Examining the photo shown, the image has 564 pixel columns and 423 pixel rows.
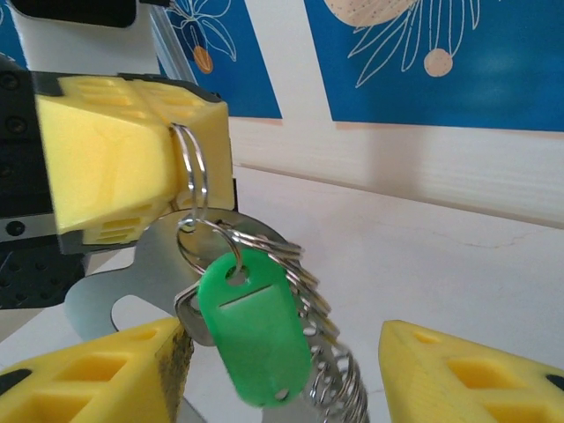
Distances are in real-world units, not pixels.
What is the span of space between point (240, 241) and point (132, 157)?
3.3 centimetres

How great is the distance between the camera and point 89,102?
0.09 m

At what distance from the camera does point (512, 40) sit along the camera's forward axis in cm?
37.2

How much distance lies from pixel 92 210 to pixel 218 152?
0.04 meters

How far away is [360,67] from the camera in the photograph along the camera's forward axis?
51.1 centimetres

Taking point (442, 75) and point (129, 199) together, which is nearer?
point (129, 199)

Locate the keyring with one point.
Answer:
(191, 168)

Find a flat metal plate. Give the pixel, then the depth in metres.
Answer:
(151,265), 0.101 metres

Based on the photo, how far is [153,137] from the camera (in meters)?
0.07

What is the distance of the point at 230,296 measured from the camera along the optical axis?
89 mm

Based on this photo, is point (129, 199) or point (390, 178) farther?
point (390, 178)

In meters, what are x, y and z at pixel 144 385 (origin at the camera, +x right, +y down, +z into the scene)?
(-0.026, 0.034, 0.066)

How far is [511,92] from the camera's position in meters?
0.40

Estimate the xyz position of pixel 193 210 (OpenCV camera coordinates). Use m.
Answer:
(-0.021, 0.000, 0.083)

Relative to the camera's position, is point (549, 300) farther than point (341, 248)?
No

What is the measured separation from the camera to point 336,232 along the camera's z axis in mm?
574

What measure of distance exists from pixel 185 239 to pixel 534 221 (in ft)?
1.78

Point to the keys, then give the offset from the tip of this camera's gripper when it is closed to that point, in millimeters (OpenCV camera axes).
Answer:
(251,330), offset (-9, -2, -2)

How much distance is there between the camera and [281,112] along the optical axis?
2.245 ft

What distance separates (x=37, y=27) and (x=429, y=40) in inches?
16.87
